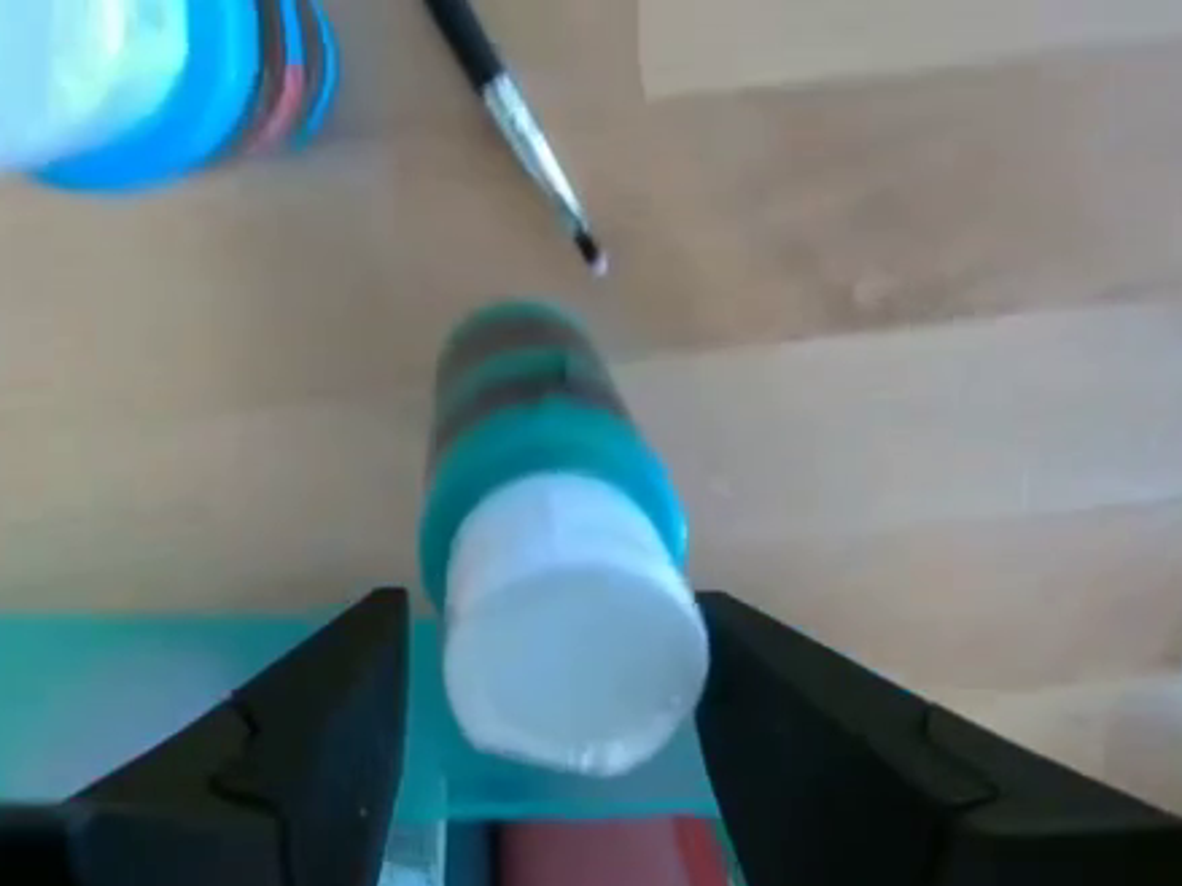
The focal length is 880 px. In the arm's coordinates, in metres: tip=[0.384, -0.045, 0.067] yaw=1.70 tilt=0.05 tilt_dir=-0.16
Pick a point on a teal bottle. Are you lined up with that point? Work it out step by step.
Teal bottle: pixel (545, 550)
Where the gripper would land: (559, 627)
Error right in the image ≈ -0.004 m
Error up in the image ≈ 0.020 m
Image right, in the arm's axes = (cos(yaw), sin(yaw)) = (cos(1.70), sin(1.70)) = (-0.129, 0.992)
Image up, in the arm's axes = (-sin(yaw), cos(yaw)) = (-0.992, -0.129)
Move = error right × image right + error up × image up = -0.004 × (-0.129, 0.992) + 0.020 × (-0.992, -0.129) = (-0.019, -0.007) m
Target = tip + move = (0.384, -0.045) + (-0.019, -0.007) = (0.365, -0.052) m
Length of the move = √((-0.019)² + (-0.007)²) = 0.02025 m
Lined up (within 0.02 m)? 0.02025 ≥ 0.02, so no
